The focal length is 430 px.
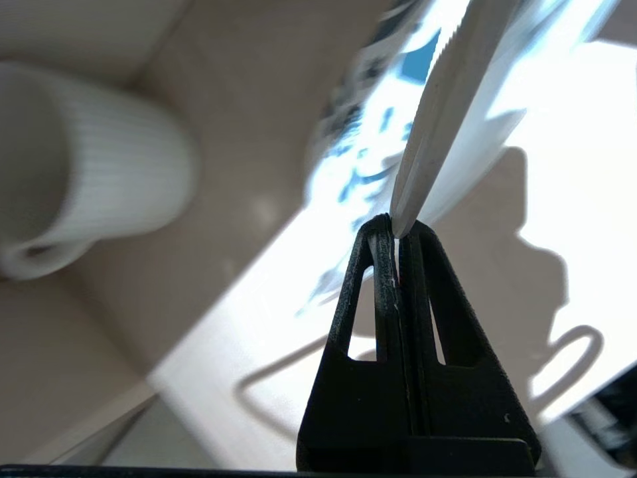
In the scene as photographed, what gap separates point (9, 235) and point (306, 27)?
0.202 m

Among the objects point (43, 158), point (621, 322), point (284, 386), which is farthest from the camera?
point (284, 386)

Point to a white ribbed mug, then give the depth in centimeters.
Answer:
[59,165], 26.1 centimeters

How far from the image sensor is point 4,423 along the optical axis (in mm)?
244

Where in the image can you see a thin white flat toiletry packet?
(443,112)

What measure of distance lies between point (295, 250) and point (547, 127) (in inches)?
6.56

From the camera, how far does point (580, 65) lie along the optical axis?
218 mm

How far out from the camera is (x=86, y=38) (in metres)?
0.265

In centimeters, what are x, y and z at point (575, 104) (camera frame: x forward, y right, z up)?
(22.2, 14.0, 7.3)

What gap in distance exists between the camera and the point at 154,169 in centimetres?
25.2

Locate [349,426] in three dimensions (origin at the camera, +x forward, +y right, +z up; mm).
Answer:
(72, 5, -32)

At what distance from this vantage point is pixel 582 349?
231 mm

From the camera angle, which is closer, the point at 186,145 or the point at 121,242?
the point at 186,145

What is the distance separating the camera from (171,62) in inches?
11.78

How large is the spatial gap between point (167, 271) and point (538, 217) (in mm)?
256

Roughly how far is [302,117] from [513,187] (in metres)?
0.134

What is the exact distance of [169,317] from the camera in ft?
1.095

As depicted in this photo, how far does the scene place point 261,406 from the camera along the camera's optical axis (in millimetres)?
312

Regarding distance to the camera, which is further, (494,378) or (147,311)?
(147,311)
